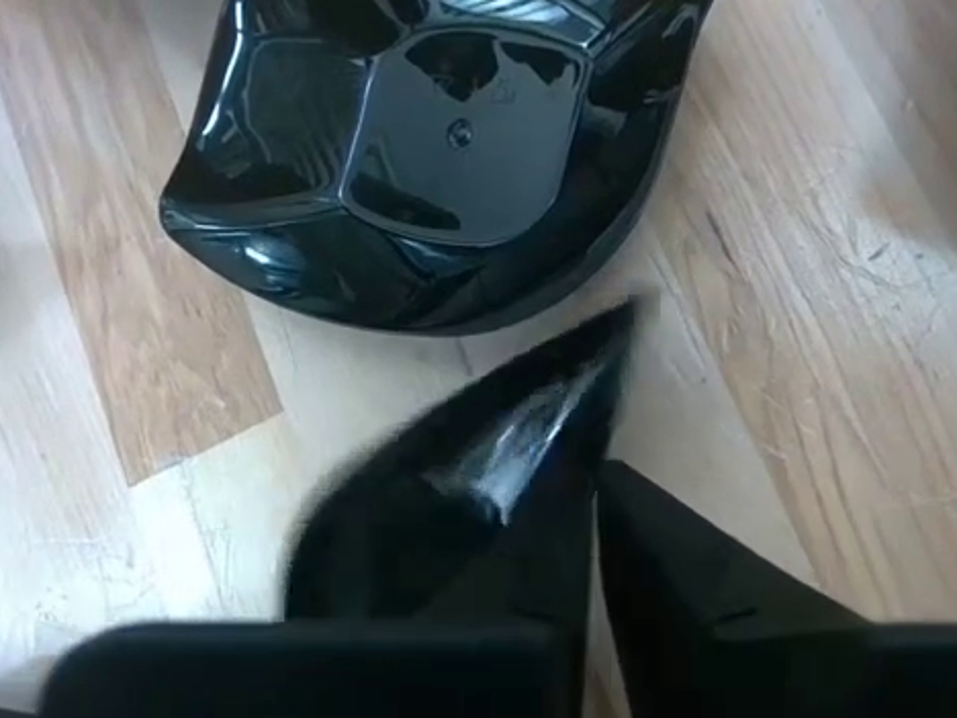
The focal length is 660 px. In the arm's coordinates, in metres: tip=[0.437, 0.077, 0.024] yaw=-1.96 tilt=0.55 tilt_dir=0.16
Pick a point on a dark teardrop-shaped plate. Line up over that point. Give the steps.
Dark teardrop-shaped plate: pixel (471, 481)
Going straight down, the gripper lands at: (613, 478)
Gap right in the picture ≈ -0.022 m
Gap up in the picture ≈ -0.001 m
Picture right, in the arm's axes = (cos(yaw), sin(yaw)) = (cos(-1.96), sin(-1.96)) = (-0.379, -0.925)
Picture up, in the arm's axes = (-sin(yaw), cos(yaw)) = (0.925, -0.379)
Move = gap right × picture right + gap up × picture up = -0.022 × (-0.379, -0.925) + (-0.001) × (0.925, -0.379) = (0.007, 0.021) m
Goal = tip + move = (0.437, 0.077) + (0.007, 0.021) = (0.444, 0.098) m
Length of the move = √(0.007² + 0.021²) = 0.022 m
Lined up already (within 0.02 m)? 0.022 ≥ 0.02, so no
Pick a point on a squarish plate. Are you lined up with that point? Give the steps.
Squarish plate: pixel (438, 152)
Going straight down, the gripper lands at: (613, 478)
Gap right in the picture ≈ -0.032 m
Gap up in the picture ≈ 0.063 m
Picture right, in the arm's axes = (cos(yaw), sin(yaw)) = (cos(-1.96), sin(-1.96)) = (-0.379, -0.925)
Picture up, in the arm's axes = (-sin(yaw), cos(yaw)) = (0.925, -0.379)
Move = gap right × picture right + gap up × picture up = -0.032 × (-0.379, -0.925) + 0.063 × (0.925, -0.379) = (0.070, 0.006) m
Goal = tip + move = (0.437, 0.077) + (0.070, 0.006) = (0.507, 0.083) m
Length of the move = √(0.070² + 0.006²) = 0.070 m
Lined up (within 0.02 m)? 0.070 ≥ 0.02, so no
